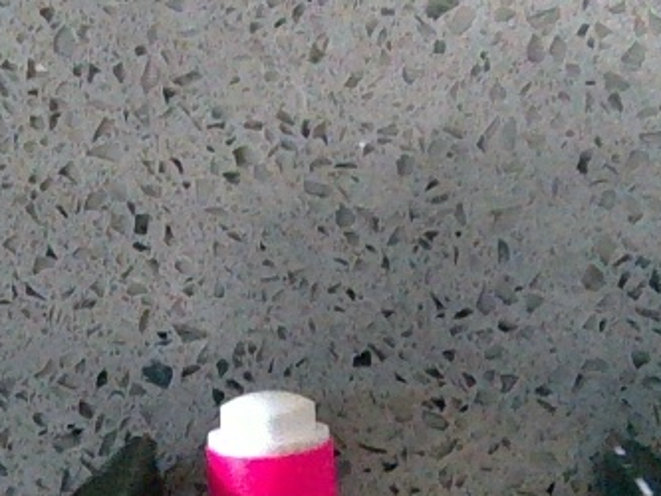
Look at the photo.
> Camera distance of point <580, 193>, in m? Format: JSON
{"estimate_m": 0.101}
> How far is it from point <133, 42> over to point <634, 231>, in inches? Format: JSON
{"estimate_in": 2.7}
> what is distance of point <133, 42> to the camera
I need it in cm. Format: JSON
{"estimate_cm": 10.1}
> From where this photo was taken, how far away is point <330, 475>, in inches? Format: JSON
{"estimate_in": 3.6}
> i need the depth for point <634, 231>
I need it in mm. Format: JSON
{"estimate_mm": 101}
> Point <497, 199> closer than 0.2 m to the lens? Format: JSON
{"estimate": true}
